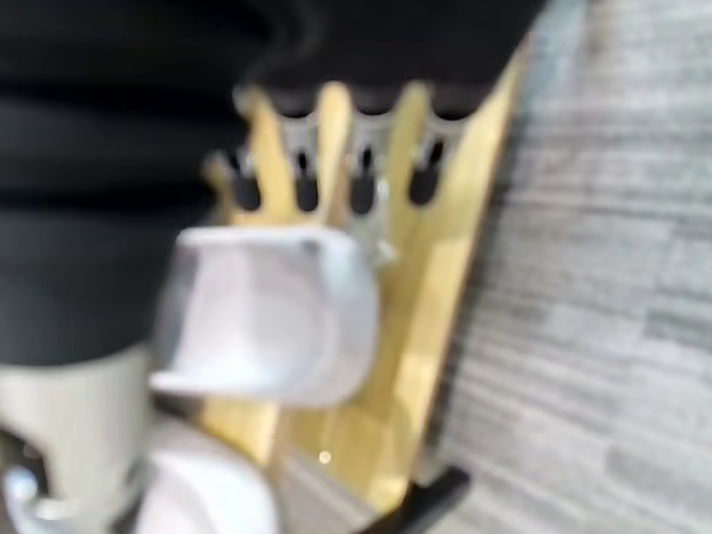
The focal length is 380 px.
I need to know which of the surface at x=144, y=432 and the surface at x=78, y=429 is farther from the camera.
The surface at x=144, y=432.
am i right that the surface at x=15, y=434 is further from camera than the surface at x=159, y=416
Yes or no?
no
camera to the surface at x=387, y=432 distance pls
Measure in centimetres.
Around 27 centimeters.
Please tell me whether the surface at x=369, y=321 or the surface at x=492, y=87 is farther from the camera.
I think the surface at x=369, y=321.
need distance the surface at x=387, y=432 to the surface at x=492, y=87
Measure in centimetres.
Best guess: 24 centimeters.
